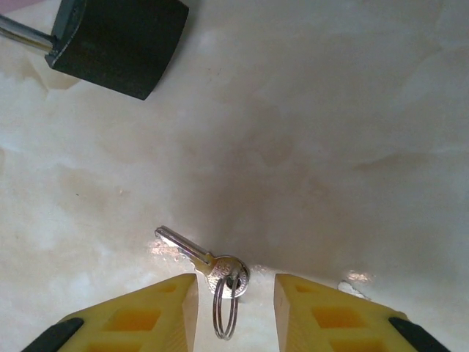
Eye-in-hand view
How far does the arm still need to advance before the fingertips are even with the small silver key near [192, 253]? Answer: 1.8 cm
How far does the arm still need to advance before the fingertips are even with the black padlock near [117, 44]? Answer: 1.5 cm
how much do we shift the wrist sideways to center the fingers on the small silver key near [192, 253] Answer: Left by 1.7 cm
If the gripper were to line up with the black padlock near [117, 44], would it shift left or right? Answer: Left
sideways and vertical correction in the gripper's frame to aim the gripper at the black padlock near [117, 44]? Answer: Left by 3.2 cm / up by 7.2 cm
